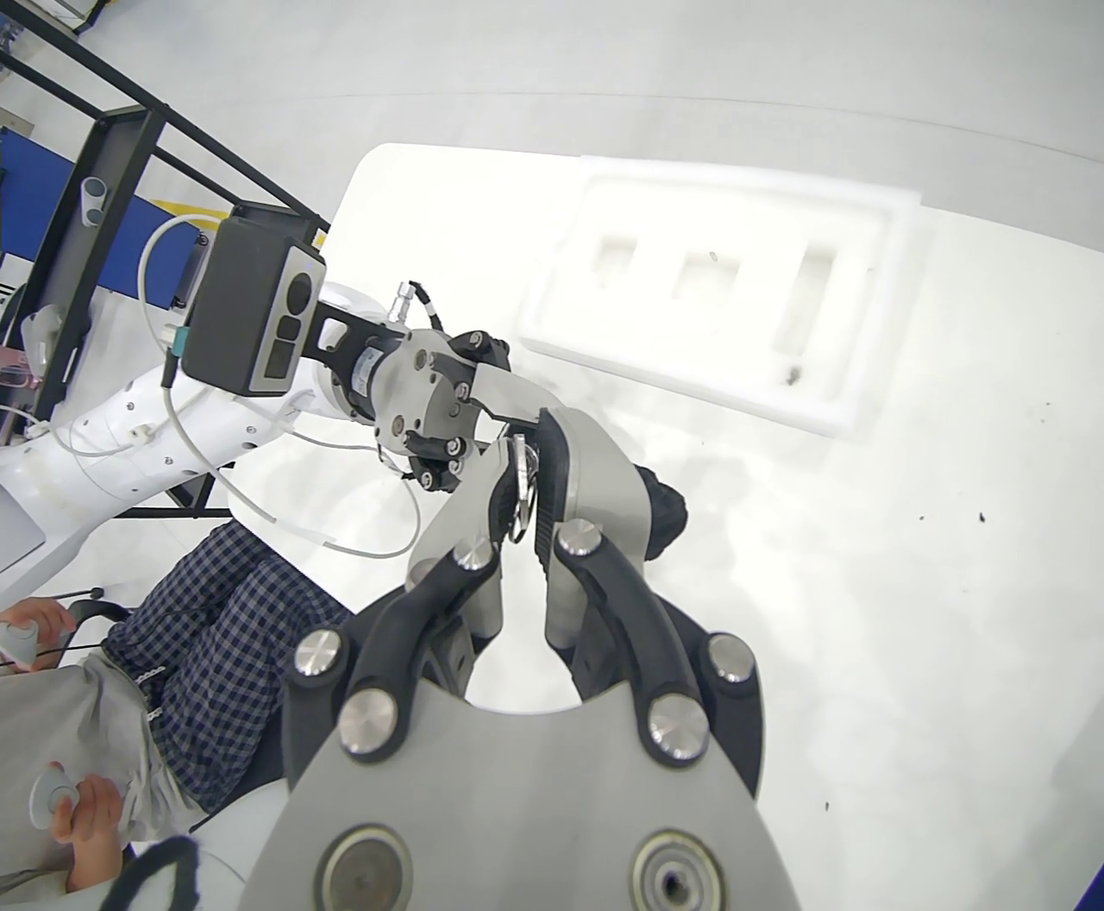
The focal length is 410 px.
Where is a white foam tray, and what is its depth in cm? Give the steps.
Pixel: (745, 289)
Opposite edges: (566, 225), (884, 317)
Span in pixels = √((884 - 566)² + (317 - 225)²) = 331 px
True span ≈ 29.9 cm
Depth = focal length × true span / span in pixels = 410 × 29.9 / 331 = 37.0 cm
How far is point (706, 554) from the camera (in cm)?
36.4
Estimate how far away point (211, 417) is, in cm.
28.5
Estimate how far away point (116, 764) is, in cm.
54.3
